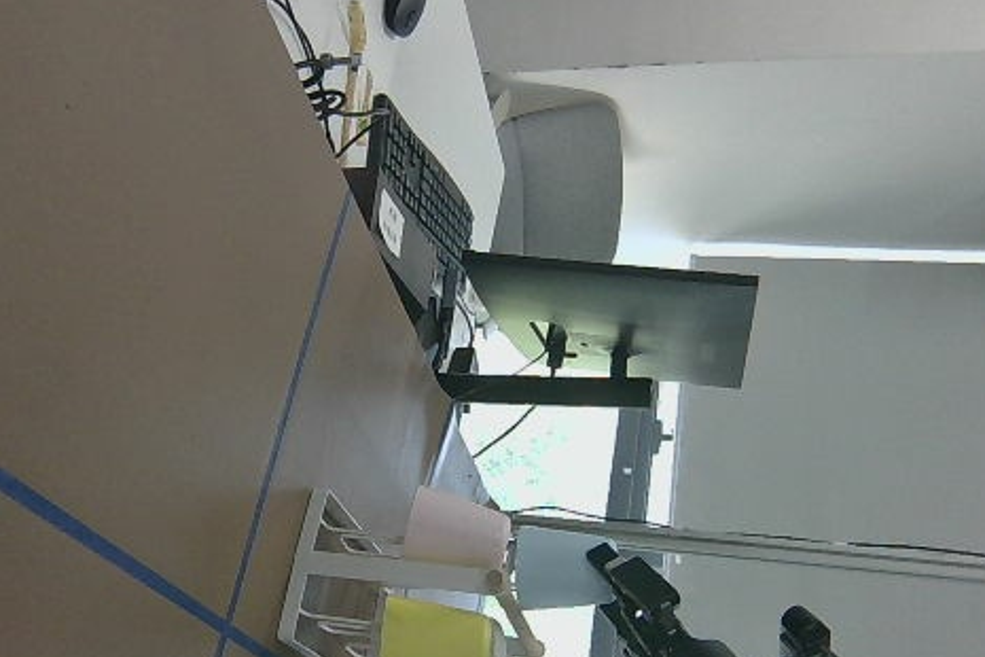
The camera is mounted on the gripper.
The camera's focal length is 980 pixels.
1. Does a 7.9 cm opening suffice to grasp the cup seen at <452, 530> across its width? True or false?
True.
